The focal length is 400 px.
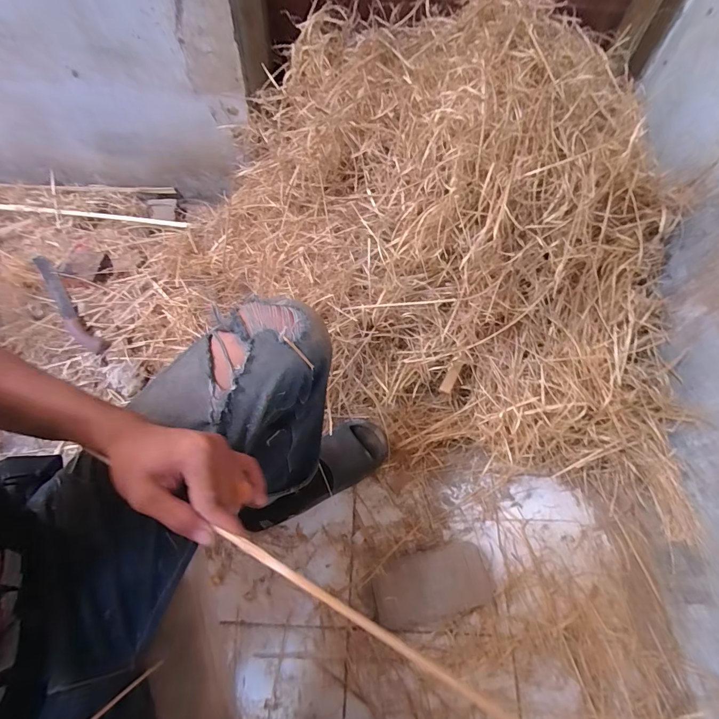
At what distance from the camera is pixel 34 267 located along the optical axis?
3.603 feet

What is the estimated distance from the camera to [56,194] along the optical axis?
1197mm

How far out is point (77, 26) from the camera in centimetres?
89.2

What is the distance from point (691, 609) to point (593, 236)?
2.240 feet

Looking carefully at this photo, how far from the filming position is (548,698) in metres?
0.685

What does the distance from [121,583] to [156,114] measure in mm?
1127

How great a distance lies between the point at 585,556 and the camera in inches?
32.12

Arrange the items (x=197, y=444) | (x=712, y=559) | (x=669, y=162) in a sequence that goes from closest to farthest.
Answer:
1. (x=197, y=444)
2. (x=712, y=559)
3. (x=669, y=162)

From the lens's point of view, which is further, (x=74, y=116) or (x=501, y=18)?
(x=74, y=116)

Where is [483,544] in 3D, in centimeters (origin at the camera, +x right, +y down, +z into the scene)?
(25.1, 37.4, 80.9)

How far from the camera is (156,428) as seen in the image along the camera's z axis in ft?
1.193

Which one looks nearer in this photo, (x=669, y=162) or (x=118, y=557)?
(x=118, y=557)

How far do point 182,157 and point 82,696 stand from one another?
121.3 centimetres

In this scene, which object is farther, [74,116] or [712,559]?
[74,116]

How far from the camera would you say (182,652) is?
49.6 centimetres

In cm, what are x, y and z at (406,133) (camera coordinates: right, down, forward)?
(8.3, -39.5, 70.1)

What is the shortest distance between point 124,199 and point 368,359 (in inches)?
36.86

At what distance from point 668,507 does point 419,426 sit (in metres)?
0.484

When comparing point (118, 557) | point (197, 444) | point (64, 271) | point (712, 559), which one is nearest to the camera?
point (197, 444)

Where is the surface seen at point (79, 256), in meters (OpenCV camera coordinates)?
(-0.768, -0.282, 1.100)

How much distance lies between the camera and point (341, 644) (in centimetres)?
72.3

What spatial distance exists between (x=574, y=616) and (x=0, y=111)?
179.6cm

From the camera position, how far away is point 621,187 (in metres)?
0.690
